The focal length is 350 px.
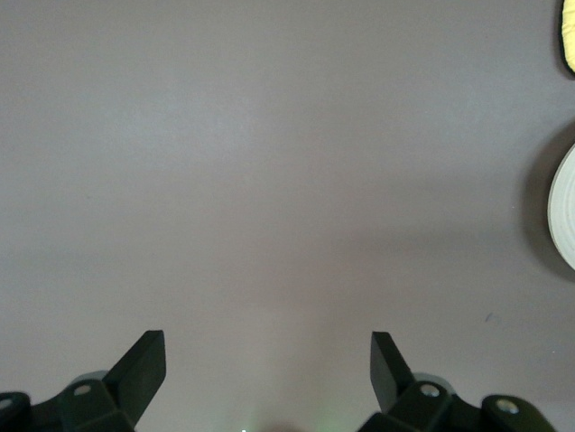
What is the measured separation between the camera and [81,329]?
2.203ft

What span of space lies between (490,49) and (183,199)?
0.554 meters

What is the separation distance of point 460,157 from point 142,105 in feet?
1.765

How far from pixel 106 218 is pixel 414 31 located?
1.984ft

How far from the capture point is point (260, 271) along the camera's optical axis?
62.9 centimetres

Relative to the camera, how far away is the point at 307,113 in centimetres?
57.1

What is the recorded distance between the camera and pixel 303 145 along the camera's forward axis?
1.907ft

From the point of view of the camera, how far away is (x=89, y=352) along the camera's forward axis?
2.228 ft

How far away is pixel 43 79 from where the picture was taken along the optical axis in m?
0.589

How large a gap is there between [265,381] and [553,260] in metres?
0.564

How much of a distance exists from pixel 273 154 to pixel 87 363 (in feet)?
1.814

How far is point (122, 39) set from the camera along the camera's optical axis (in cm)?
57.0

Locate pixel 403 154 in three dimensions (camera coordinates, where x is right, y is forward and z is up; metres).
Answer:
(0.193, 0.578, 0.102)

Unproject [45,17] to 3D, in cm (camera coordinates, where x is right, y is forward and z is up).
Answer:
(-39.3, 57.1, 32.2)

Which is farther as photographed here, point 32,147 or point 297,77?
point 32,147

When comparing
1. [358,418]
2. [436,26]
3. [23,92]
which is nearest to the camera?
[436,26]

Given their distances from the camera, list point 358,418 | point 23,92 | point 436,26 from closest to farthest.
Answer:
point 436,26 < point 23,92 < point 358,418

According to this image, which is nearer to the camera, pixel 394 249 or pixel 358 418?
pixel 394 249

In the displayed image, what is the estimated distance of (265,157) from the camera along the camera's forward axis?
0.584 metres

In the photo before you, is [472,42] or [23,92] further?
[23,92]

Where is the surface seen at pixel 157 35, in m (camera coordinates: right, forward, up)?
(-0.210, 0.566, 0.291)

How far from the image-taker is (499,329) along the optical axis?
0.625m

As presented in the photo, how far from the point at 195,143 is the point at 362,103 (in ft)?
0.933
